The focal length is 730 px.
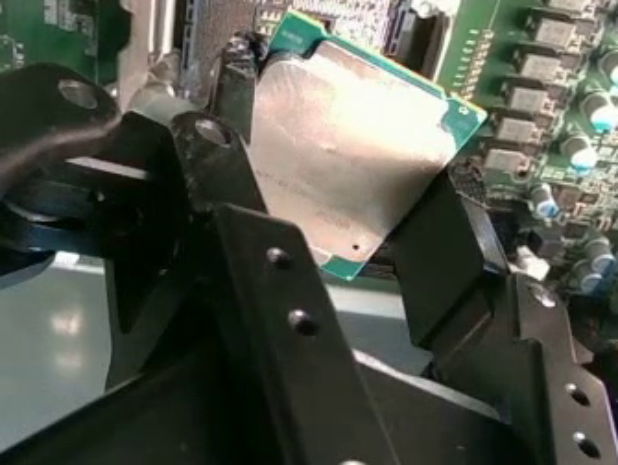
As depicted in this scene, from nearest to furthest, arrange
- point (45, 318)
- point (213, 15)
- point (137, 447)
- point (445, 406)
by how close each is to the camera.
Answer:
point (137, 447)
point (445, 406)
point (213, 15)
point (45, 318)

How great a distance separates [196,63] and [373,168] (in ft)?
0.27

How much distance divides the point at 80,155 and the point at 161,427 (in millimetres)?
46

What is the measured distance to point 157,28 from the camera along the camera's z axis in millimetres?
192

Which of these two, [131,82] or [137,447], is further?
[131,82]

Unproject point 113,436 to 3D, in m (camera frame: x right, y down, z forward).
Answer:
(-0.018, 0.019, 0.068)

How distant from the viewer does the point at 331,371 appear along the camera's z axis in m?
0.08

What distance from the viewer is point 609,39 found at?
0.20m

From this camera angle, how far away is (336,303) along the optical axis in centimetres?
25.8

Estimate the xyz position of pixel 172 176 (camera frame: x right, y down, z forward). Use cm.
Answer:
(-2.0, -0.8, 10.7)

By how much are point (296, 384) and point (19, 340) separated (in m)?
0.17

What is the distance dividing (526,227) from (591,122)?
0.130ft

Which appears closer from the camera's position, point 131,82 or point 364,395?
point 364,395

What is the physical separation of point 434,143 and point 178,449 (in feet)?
0.29

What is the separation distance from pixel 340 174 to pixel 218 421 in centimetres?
7.7

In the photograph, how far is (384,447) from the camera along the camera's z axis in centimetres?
7.0

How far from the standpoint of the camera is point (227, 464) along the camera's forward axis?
70 millimetres

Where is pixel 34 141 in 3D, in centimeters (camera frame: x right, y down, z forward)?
(-3.5, -1.2, 9.2)

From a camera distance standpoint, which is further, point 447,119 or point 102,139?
point 447,119

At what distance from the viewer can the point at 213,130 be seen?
0.12 metres

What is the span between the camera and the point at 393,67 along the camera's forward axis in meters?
0.14

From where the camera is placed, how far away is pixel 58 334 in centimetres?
22.3

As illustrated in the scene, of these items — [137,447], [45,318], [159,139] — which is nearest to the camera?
[137,447]
